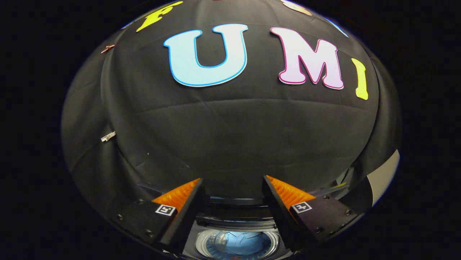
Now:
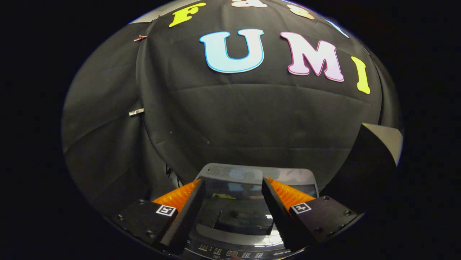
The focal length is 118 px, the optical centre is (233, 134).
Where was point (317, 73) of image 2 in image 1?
[315, 80]
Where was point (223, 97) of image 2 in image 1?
[196, 117]
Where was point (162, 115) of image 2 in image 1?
[134, 137]
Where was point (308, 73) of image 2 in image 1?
[304, 81]
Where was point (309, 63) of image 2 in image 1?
[306, 68]
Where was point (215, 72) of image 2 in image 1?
[183, 86]
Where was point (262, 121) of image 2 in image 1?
[246, 143]
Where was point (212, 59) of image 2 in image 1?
[178, 69]
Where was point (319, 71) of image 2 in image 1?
[317, 78]
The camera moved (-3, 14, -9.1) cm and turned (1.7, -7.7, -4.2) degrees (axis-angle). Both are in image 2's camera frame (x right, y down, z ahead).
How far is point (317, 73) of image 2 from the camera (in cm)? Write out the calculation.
Match in image 1: (315, 80)
Lens distortion: too large to triangulate
Depth ≈ 39.6 cm
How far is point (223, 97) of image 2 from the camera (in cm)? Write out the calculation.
Match in image 1: (196, 117)
Lens distortion: too large to triangulate
Depth ≈ 55.7 cm
